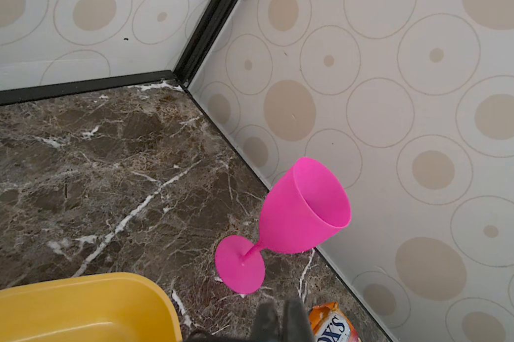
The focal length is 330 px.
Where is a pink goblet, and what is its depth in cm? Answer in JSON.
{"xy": [304, 213], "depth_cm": 32.5}
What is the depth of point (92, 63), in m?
0.497
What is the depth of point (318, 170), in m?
0.386
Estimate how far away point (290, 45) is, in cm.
56.0
